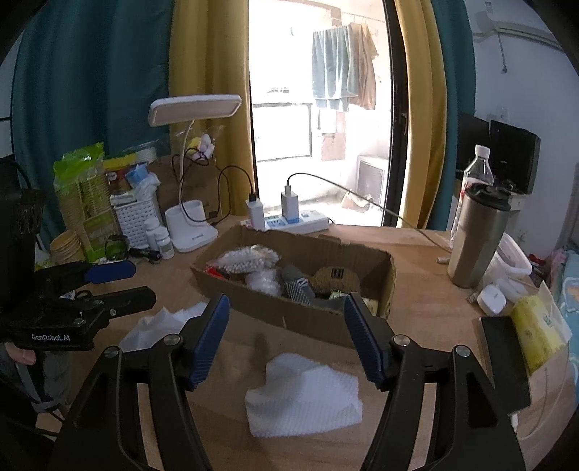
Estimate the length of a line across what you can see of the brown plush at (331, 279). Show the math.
Real size ~ 6.8 cm
Opposite edges: (310, 281), (359, 278)
Size in pixels = sqrt((359 - 310)**2 + (281 - 278)**2) = 49 px
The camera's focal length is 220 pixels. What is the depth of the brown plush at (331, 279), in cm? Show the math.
Distance = focal length * real size / size in pixels = 220 * 6.8 / 49 = 30.5 cm
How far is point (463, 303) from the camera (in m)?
0.261
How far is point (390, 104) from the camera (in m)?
0.960
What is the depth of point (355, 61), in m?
1.171
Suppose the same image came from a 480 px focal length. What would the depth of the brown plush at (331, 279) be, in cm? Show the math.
Distance = focal length * real size / size in pixels = 480 * 6.8 / 49 = 66.6 cm
